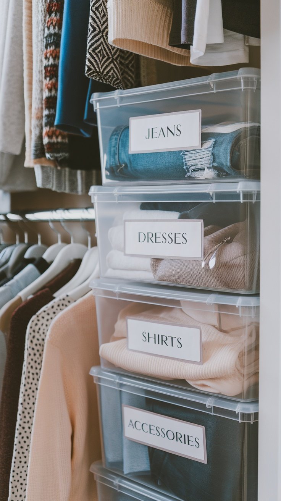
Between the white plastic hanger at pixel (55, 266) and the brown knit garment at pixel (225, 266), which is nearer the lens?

the brown knit garment

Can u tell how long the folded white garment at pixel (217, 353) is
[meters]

~0.30 m

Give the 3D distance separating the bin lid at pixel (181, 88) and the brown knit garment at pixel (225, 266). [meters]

~0.35 m

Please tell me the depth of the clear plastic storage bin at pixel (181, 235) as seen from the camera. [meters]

~1.38 m

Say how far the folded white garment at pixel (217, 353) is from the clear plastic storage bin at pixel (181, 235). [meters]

~0.23 m

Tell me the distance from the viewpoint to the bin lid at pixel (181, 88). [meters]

~1.39 m

